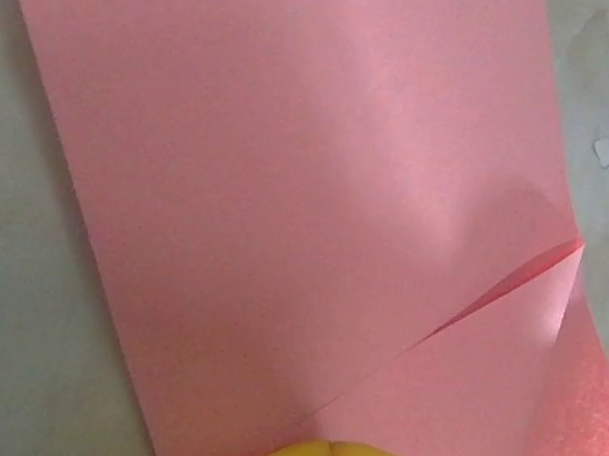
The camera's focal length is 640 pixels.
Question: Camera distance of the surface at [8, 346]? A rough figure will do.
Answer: Roughly 3 inches.

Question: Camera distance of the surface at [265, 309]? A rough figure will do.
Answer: Roughly 3 inches.

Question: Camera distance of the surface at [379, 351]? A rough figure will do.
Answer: Roughly 4 inches.

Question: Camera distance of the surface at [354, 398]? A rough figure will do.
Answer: Roughly 4 inches.

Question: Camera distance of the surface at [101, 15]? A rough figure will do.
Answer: Roughly 3 inches.

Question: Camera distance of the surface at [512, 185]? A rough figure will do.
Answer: Roughly 5 inches.

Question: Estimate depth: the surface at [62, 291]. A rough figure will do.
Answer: Roughly 3 inches.

